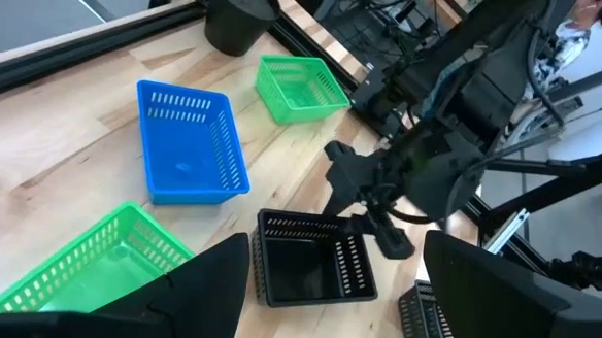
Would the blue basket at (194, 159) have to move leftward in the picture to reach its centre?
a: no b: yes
a
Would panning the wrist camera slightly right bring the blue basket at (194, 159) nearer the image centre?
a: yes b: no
b
